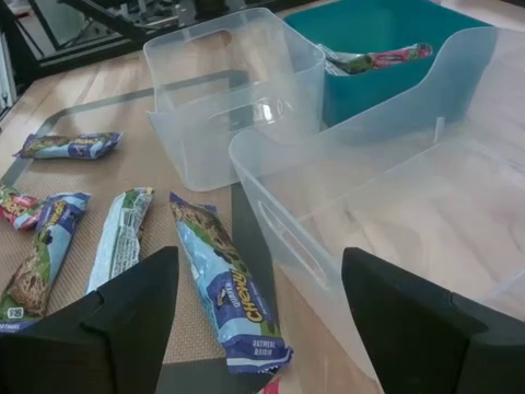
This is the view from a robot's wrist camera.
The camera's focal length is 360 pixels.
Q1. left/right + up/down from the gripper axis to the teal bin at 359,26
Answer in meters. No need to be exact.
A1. Move 0.14 m to the right and 0.10 m up.

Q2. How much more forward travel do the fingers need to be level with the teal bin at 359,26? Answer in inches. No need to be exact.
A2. Around 14 in to go.

